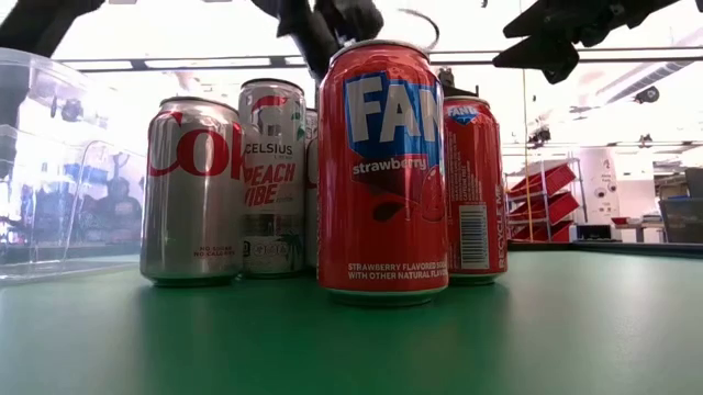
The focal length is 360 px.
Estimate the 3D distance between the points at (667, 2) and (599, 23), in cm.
6.2
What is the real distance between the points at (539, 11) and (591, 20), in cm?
4.5
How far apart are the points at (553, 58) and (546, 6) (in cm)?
7.6
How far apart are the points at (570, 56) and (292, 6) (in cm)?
35.9
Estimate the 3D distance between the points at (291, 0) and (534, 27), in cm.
31.1
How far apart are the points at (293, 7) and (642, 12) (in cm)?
40.3
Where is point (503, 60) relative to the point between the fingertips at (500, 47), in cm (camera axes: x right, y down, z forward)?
1.3, 0.5, 2.2
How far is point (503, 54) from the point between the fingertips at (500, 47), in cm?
2.7
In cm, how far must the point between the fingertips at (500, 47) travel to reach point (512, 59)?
3.1
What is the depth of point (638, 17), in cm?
36.0
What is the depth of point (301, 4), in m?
0.501
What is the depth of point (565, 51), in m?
0.422
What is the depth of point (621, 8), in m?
0.337
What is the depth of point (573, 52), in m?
0.416
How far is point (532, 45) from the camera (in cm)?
40.1
